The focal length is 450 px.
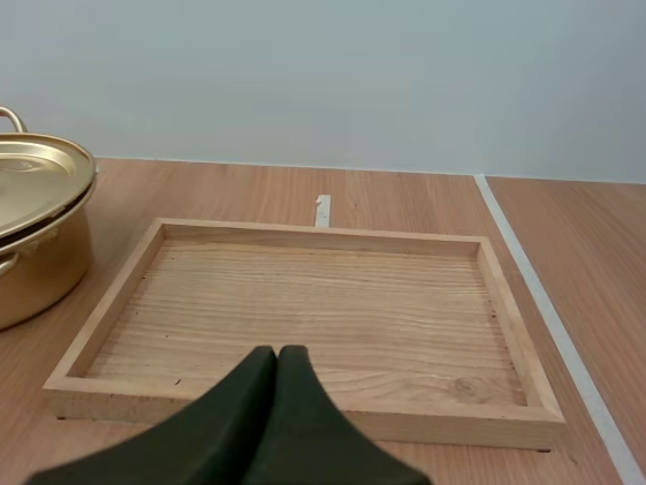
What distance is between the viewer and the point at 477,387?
24.9 cm

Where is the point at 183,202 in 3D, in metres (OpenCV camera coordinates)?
(-0.130, -0.038, 0.419)

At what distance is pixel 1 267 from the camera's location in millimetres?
248

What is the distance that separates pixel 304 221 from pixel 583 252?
0.782 feet

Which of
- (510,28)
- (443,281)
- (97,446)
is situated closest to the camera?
(97,446)

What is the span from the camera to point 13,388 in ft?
0.82

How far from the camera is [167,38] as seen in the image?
413mm

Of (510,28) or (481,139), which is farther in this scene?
(481,139)

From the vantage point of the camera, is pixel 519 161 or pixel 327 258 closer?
pixel 327 258

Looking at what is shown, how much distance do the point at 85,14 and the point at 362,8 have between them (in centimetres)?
24.9

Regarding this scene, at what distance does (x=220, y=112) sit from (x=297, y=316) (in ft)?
0.84

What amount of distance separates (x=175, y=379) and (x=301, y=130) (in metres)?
0.29

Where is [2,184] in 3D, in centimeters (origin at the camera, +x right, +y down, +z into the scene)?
(-20.5, -3.7, 28.7)

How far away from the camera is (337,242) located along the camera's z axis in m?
0.34

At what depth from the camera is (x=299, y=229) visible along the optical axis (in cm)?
34.4

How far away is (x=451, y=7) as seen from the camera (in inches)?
15.19

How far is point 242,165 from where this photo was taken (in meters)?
0.48

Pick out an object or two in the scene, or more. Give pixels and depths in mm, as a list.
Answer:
- tray [317, 233]: 342 mm
